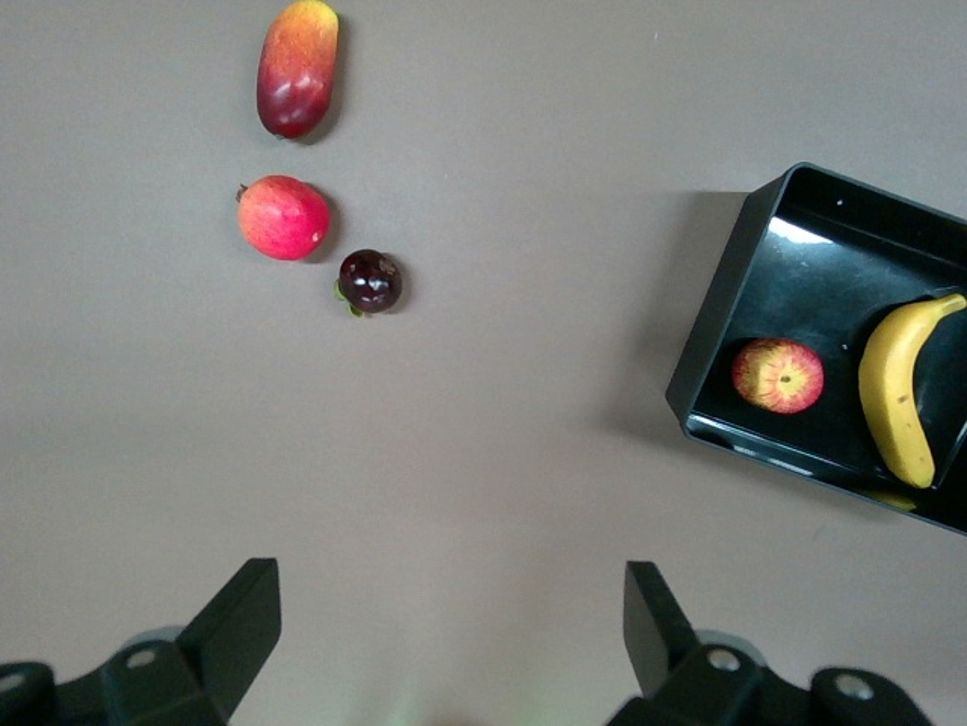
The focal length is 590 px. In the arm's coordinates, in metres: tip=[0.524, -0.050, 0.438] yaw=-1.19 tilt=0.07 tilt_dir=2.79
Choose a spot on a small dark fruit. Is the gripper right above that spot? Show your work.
Small dark fruit: pixel (370, 280)
Where the gripper would land: (499, 368)
Gap right in the image ≈ -0.117 m
Gap up in the image ≈ 0.091 m
Image right, in the arm's axes = (cos(yaw), sin(yaw)) = (cos(-1.19), sin(-1.19)) = (0.372, -0.928)
Image up, in the arm's axes = (-sin(yaw), cos(yaw)) = (0.928, 0.372)
Move = gap right × image right + gap up × image up = -0.117 × (0.372, -0.928) + 0.091 × (0.928, 0.372) = (0.041, 0.142) m
New position = tip + move = (0.524, -0.050) + (0.041, 0.142) = (0.565, 0.092) m
Distance to move = √(0.041² + 0.142²) = 0.148 m
Lined up (within 0.02 m)? 0.148 ≥ 0.02, so no
